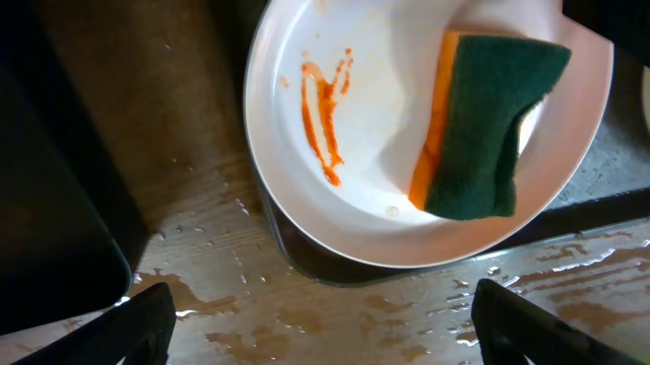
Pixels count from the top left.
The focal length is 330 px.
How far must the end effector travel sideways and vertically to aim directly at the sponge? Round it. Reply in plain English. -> You'd go 8 cm right and 2 cm up.
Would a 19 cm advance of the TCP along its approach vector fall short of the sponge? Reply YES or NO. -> NO
